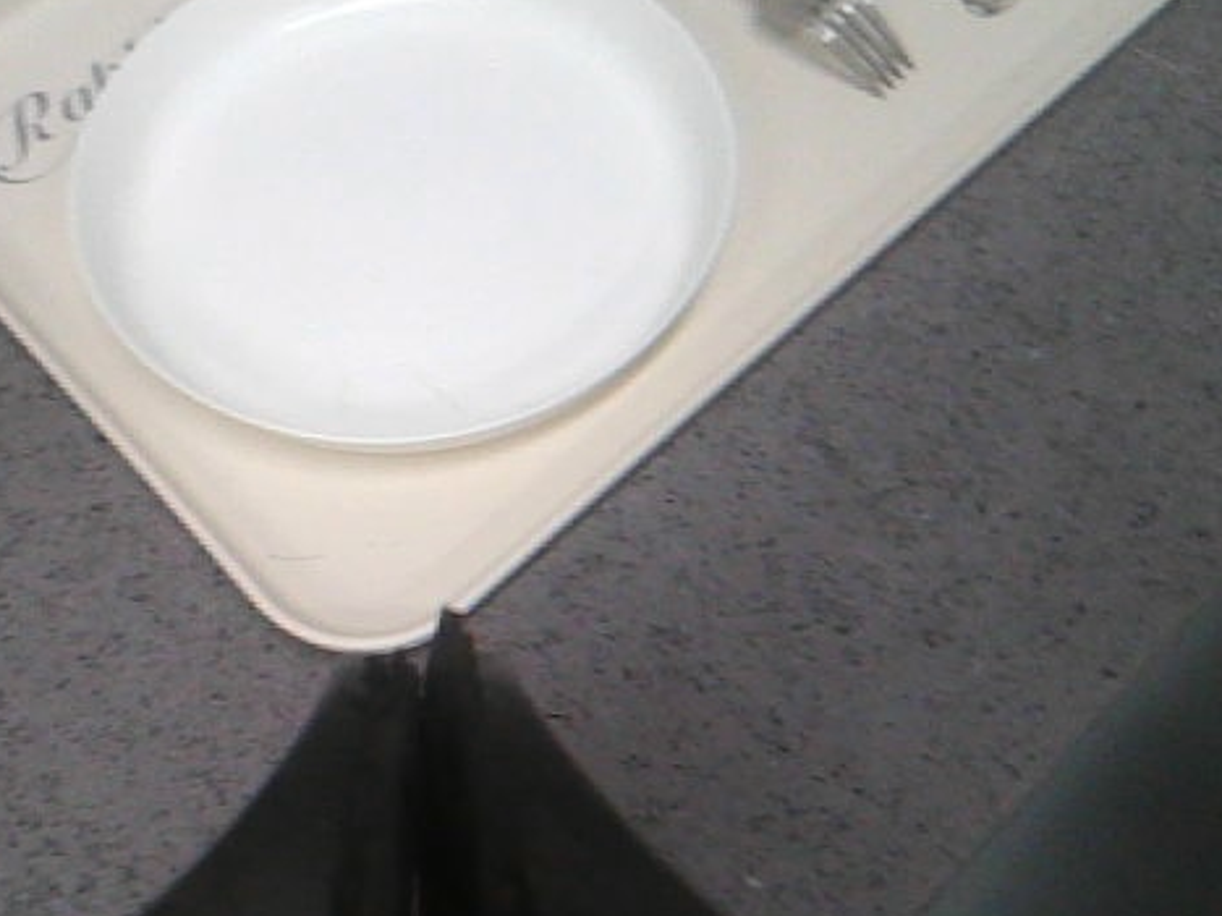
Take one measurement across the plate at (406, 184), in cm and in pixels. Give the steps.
Actual span ≈ 18.3 cm
Edge pixels: (71, 189), (733, 189)
Apparent span = 733 - 71 = 662 px
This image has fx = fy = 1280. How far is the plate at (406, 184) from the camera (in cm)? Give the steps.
Distance = focal length · actual span / apparent span = 1280 · 18.3 / 662 = 35.4 cm
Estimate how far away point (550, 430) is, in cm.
33.1
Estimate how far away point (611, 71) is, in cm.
38.4
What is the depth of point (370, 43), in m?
0.403
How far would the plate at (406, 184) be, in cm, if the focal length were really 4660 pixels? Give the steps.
Distance = focal length · actual span / apparent span = 4660 · 18.3 / 662 = 128.8 cm
